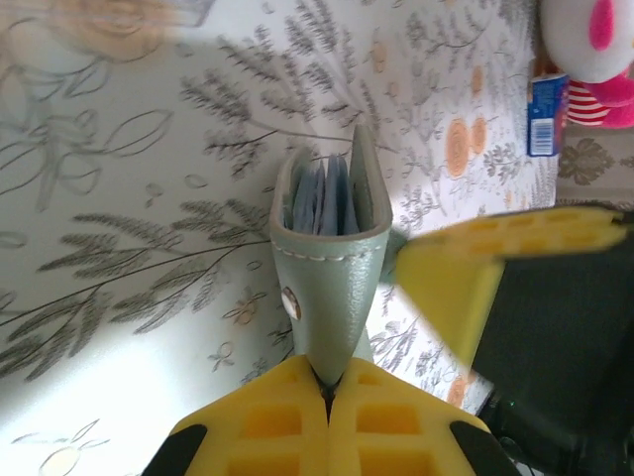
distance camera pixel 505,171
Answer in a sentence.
Seen from the camera, pixel 505,171 lies at a depth of 34.9 centimetres.
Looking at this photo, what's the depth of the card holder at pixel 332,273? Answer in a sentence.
The depth of the card holder at pixel 332,273 is 7.3 centimetres.
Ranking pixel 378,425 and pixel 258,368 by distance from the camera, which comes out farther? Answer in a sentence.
Comparing how far pixel 378,425 and pixel 258,368 are from the camera, the farther is pixel 258,368.
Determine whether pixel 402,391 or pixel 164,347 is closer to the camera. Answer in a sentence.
Comparing how far pixel 402,391 and pixel 164,347 are from the camera, the nearer is pixel 402,391.
